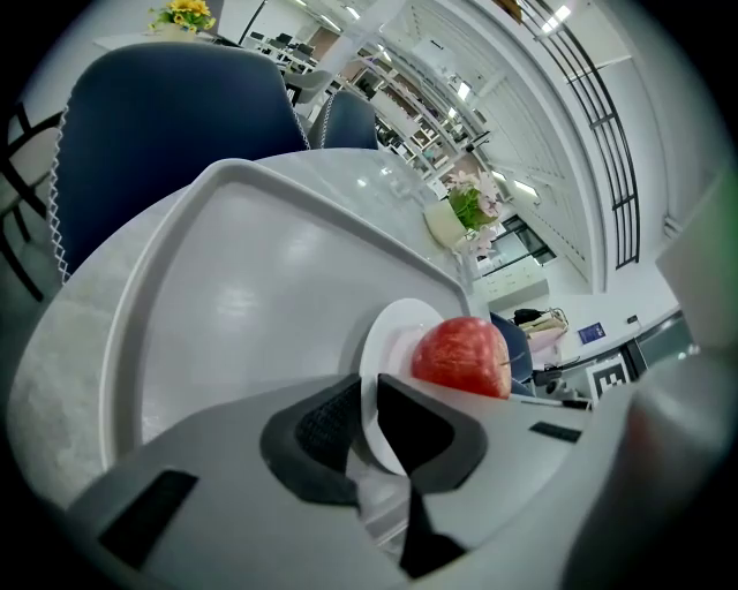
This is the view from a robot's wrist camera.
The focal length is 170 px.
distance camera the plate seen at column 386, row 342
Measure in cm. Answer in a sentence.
The z-distance from the camera to the plate seen at column 386, row 342 is 12.5 cm.
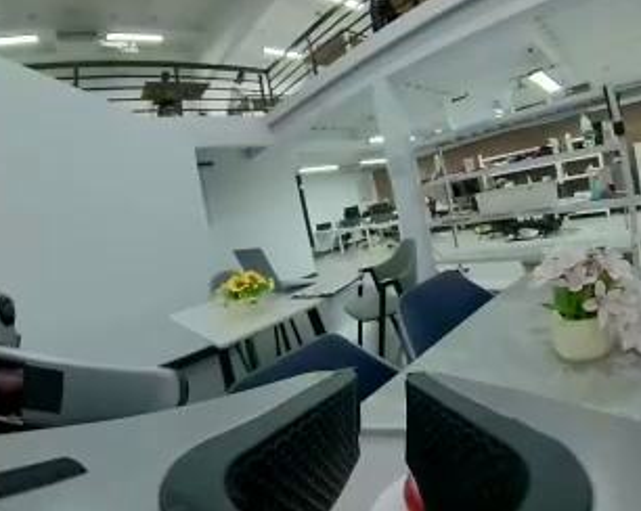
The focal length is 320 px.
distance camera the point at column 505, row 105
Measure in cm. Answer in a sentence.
The z-distance from the camera to the point at column 505, row 105 is 229.6 cm.
